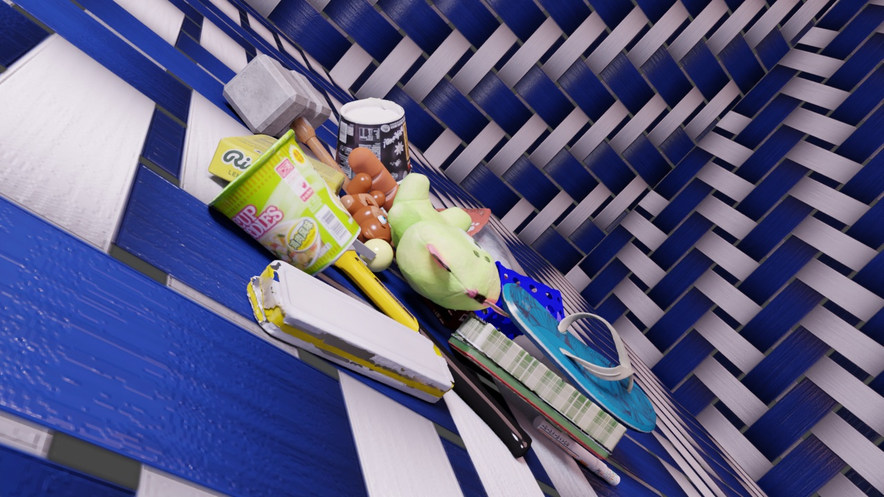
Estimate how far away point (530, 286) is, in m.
0.87
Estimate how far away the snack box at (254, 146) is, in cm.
69.6
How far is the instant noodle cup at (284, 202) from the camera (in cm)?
56.6
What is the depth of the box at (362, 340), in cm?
52.7
